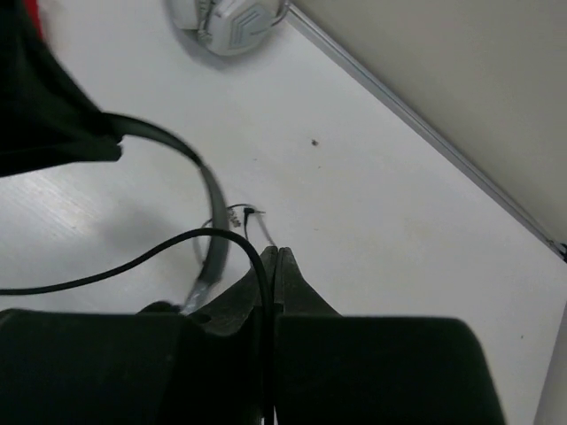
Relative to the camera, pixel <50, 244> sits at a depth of 37.8 cm.
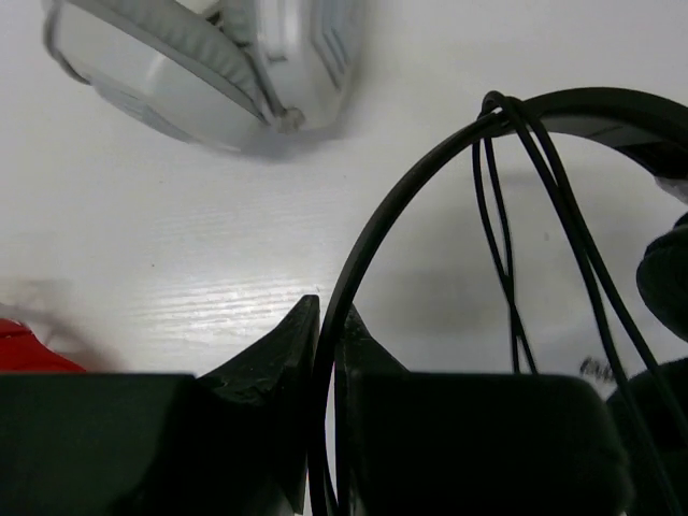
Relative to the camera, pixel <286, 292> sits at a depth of 26.4 cm.
